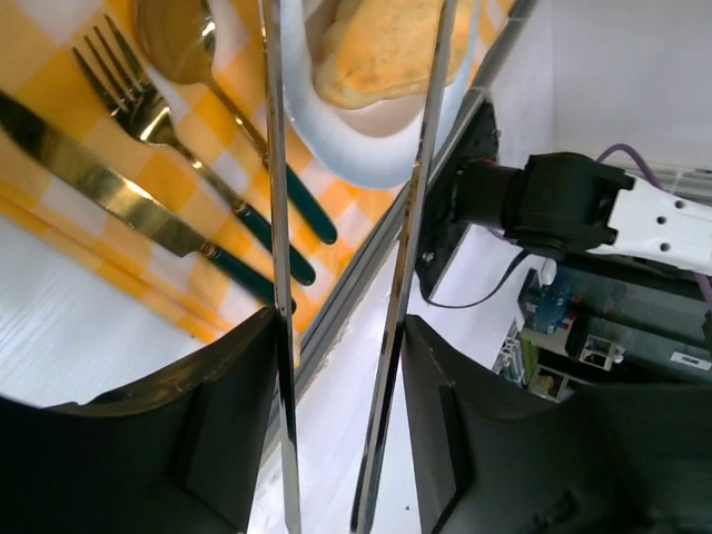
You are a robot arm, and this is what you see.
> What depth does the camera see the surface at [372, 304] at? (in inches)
approx. 15.1 in
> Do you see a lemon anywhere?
nope
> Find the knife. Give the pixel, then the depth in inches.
[101, 184], 7.1 in
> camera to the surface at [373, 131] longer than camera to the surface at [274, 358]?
yep
